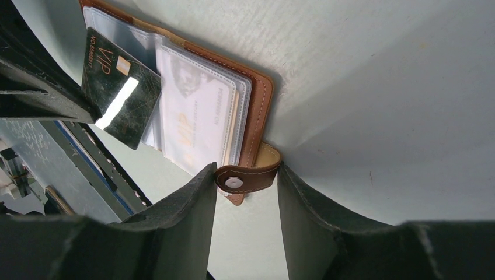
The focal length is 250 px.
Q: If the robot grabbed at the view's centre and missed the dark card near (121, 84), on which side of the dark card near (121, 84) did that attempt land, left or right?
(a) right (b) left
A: (a)
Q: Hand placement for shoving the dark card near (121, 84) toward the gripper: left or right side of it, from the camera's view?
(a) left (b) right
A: (a)
